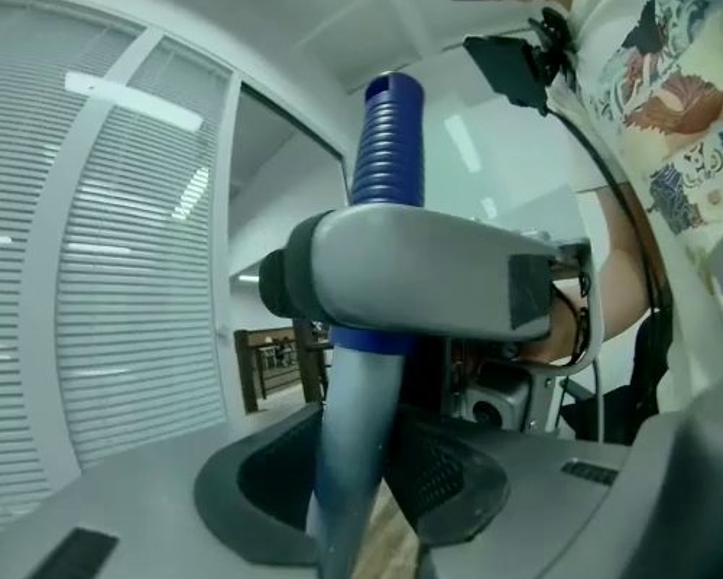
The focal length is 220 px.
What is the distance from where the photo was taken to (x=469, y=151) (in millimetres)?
1082

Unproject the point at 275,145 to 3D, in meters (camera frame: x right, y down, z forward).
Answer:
(-1.153, -2.007, 2.565)

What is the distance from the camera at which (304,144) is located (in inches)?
94.95

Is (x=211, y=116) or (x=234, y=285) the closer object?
(x=211, y=116)

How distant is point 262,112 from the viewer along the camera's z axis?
2012 millimetres

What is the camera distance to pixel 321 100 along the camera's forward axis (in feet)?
4.588

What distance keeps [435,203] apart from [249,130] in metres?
2.559

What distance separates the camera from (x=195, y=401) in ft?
1.447

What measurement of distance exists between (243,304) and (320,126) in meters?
3.886

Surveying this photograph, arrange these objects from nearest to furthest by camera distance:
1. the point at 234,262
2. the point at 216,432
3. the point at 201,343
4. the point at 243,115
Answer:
the point at 216,432 → the point at 201,343 → the point at 243,115 → the point at 234,262

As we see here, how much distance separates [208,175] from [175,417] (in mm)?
745

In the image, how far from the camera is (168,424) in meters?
0.364

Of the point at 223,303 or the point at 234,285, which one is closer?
the point at 223,303

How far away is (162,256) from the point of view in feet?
1.453

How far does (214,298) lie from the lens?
0.553 m

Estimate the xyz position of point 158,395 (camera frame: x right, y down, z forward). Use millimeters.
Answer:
(-484, 257, 365)

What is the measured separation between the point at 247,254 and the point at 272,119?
187.9cm
